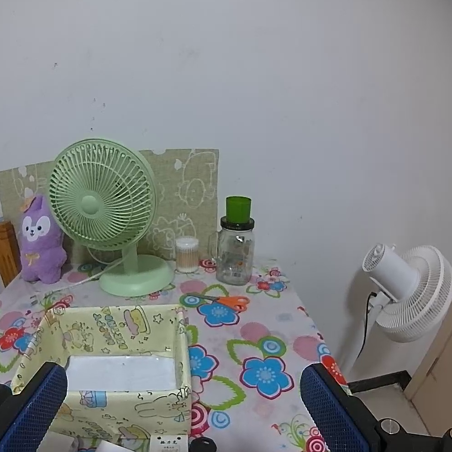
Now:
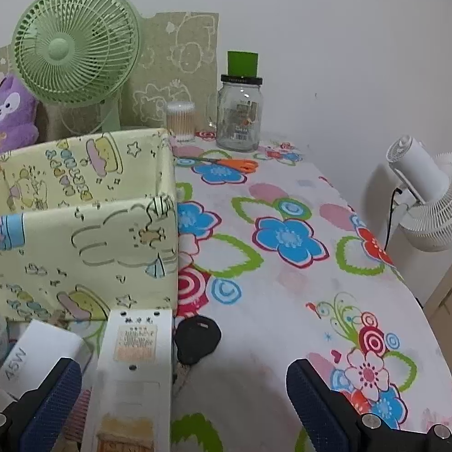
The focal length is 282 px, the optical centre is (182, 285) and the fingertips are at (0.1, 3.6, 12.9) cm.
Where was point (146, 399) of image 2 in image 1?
out of view
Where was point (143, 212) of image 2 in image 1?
[175, 397]
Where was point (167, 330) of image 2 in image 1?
[185, 447]
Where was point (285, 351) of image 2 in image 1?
out of view
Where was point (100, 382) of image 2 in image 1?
out of view
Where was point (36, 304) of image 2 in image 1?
[103, 431]
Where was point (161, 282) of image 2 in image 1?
[182, 424]
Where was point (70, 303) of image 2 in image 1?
[126, 431]
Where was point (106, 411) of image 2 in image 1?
out of view
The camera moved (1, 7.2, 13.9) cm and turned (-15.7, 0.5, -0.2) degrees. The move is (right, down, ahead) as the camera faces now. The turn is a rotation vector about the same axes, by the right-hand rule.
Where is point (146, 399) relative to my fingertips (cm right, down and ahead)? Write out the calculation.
Match in image 1: out of view, so can't triangulate
Estimated depth: about 13.7 cm
Right of the camera: about -1.9 cm
Down from the camera: about 5.9 cm
From the fingertips = (right, down, depth) - fingertips = (-1.9, 5.9, 13.7) - (0.1, 3.6, 12.9) = (-2.0, 2.3, 0.8) cm
Would closing now pinch that exact spot? no
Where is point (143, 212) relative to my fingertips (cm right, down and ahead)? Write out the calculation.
Match in image 1: (175, 397)
Lens distortion: too large to triangulate
Estimated depth: about 14.1 cm
Right of the camera = (x - centre x) * depth / focal length = (143 - 182) * 14.1 / 282 = -1.9 cm
Down from the camera = (y - centre y) * depth / focal length = (212 - 285) * 14.1 / 282 = -3.6 cm
From the fingertips = (right, down, depth) - fingertips = (-1.9, -3.6, 14.1) - (0.1, 3.6, 12.9) = (-2.0, -7.2, 1.2) cm
Would closing now pinch that exact spot? no
